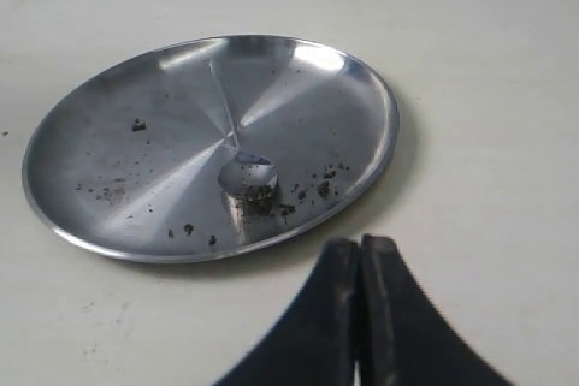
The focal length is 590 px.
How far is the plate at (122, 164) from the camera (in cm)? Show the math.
Physical span ≈ 24.5 cm
Opposite edges: (27, 194), (395, 102)
Span in the image = sqrt((395 - 27)^2 + (194 - 102)^2) = 379 px
Distance from the camera = focal length * physical span / span in the image = 590 * 24.5 / 379 = 38.1 cm
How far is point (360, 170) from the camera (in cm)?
38.7
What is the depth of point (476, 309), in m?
0.308
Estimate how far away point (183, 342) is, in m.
0.299
